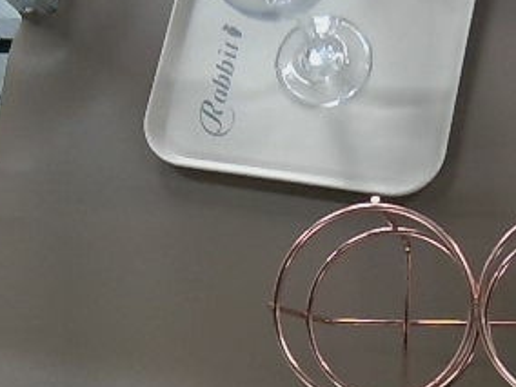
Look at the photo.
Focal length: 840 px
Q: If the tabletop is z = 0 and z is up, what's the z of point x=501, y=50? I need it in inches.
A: 0.0
